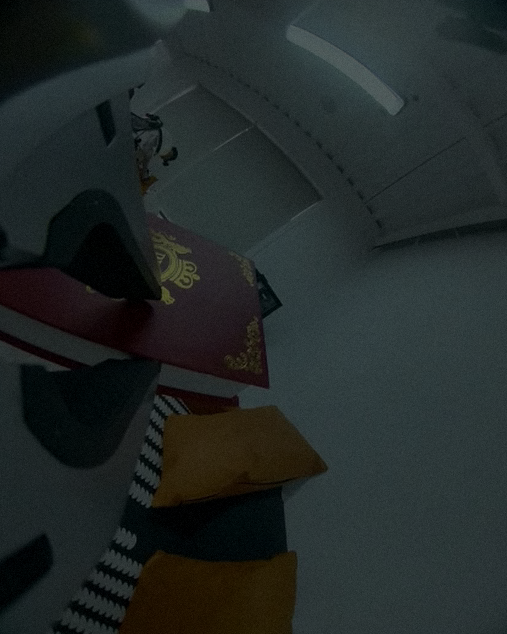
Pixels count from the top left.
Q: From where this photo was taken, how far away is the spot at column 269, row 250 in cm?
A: 243 cm
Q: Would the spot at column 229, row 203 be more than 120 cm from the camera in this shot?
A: Yes
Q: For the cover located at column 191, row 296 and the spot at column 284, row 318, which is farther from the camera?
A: The spot at column 284, row 318
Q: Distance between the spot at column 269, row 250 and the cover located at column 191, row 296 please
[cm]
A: 249 cm
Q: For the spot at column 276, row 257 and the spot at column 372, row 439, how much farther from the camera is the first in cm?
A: 198 cm
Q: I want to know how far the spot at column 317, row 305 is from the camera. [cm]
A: 210 cm
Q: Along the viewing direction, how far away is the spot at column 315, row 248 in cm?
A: 239 cm
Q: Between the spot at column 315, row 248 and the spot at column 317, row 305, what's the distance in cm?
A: 86 cm
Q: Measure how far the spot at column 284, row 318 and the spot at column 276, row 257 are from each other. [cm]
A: 83 cm
